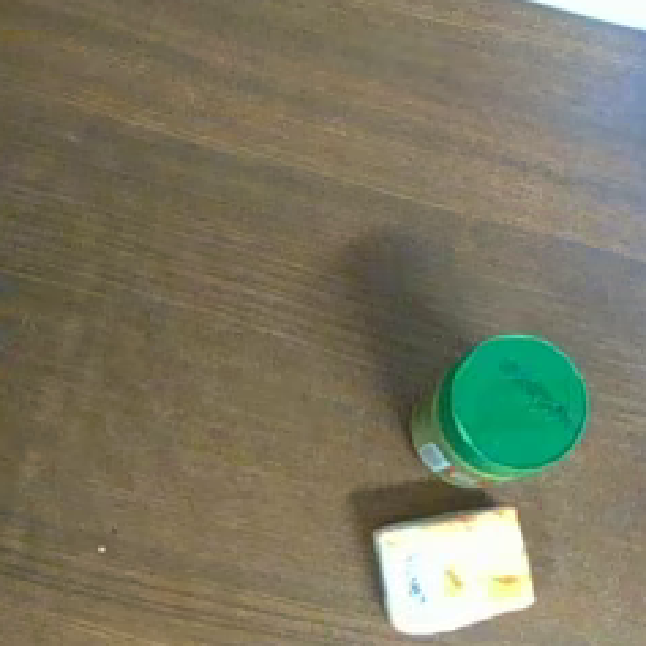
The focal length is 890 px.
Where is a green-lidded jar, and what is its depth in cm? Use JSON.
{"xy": [500, 418], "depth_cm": 42.0}
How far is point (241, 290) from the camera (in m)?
0.51
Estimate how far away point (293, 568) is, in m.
0.49
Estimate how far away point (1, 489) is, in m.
0.49
